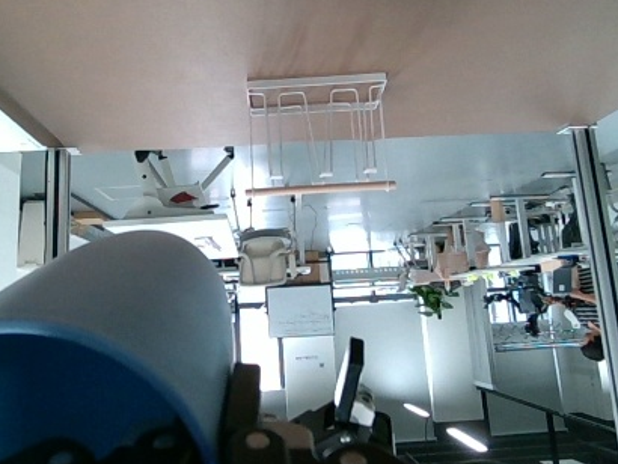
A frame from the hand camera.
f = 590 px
camera-nearest of point (250, 100) and point (599, 256) - point (250, 100)
extra camera distance point (127, 107) compared to point (94, 283) - 89.2 centimetres
point (403, 130) camera depth - 128.6 centimetres
point (136, 354) z-depth - 11.8 centimetres
